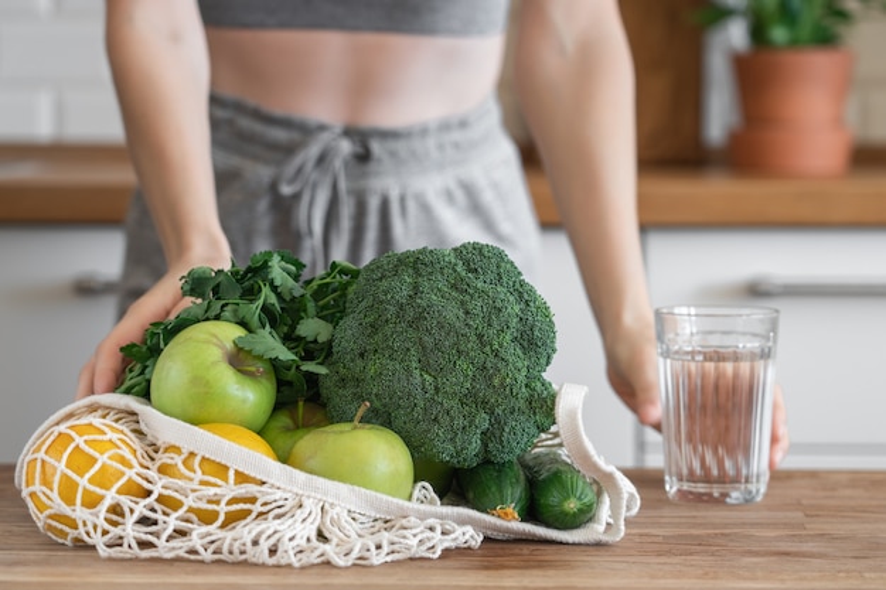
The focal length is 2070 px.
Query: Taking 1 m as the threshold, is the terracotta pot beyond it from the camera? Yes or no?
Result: Yes.
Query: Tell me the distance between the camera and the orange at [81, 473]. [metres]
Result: 1.19 m.
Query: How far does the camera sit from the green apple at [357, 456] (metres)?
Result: 1.20 m.
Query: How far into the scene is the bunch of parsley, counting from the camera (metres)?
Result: 1.29 m.
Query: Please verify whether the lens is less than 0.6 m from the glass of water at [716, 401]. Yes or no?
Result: No.
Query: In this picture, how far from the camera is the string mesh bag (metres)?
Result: 1.18 m.
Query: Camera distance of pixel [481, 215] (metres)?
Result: 1.94 m.
